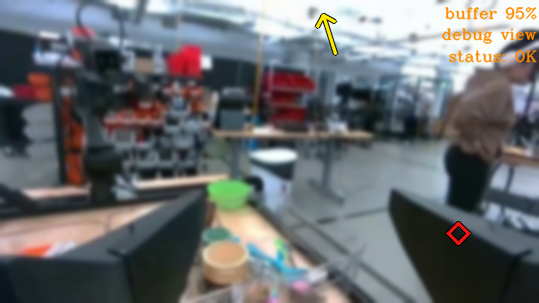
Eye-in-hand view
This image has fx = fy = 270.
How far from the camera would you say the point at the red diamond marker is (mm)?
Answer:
about 72 mm
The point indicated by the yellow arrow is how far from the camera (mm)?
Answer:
about 4707 mm
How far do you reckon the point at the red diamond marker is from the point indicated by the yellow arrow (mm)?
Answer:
about 5303 mm
